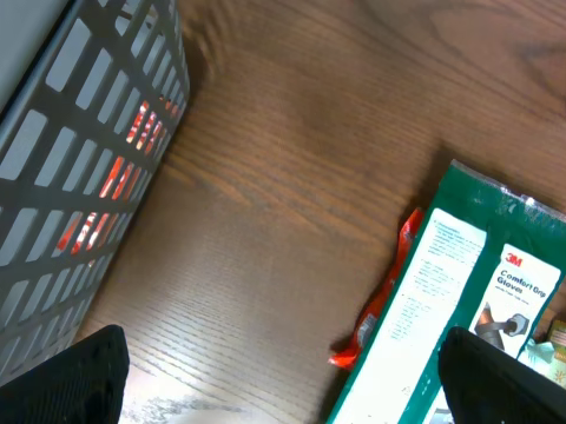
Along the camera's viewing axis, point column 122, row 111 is 8 in out.
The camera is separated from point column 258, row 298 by 14 in.
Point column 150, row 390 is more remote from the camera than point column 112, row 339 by 10 in.
